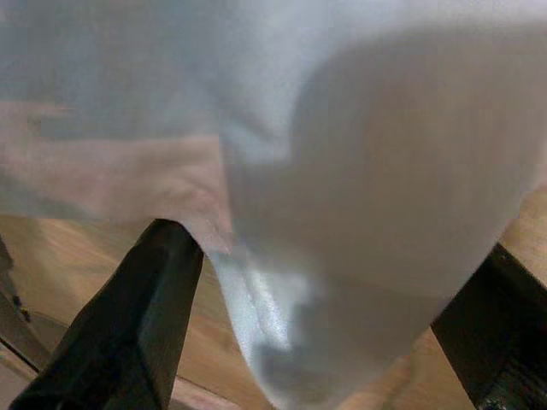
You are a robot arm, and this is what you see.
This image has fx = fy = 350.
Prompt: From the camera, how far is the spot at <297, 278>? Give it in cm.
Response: 8.7

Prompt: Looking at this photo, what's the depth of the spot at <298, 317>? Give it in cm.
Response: 9.1

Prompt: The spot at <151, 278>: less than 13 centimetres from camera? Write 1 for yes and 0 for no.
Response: 1

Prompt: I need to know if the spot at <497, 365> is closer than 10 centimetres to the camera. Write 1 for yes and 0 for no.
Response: 1

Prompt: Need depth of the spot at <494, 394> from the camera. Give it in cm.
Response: 6.5

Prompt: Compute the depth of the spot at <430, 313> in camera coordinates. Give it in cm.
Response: 7.4

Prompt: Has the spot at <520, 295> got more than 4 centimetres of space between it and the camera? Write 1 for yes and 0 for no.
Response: 1

